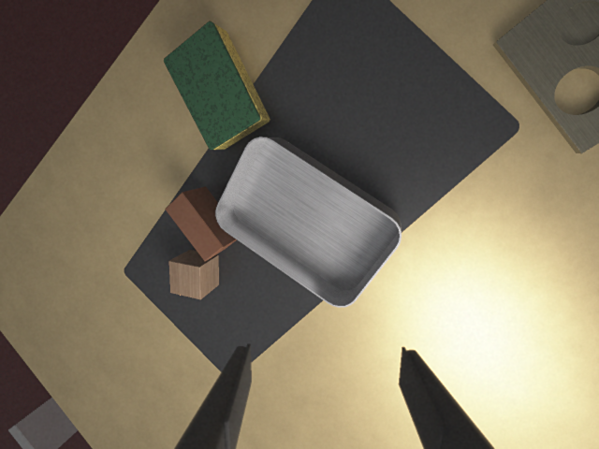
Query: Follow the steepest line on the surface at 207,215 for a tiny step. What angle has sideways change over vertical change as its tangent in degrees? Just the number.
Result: 0
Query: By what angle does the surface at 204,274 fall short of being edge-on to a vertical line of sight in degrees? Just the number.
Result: 2
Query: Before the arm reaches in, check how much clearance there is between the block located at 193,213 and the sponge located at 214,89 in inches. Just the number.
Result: 2.2
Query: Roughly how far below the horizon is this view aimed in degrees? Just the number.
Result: 68
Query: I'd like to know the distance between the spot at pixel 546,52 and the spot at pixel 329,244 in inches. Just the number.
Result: 10.5
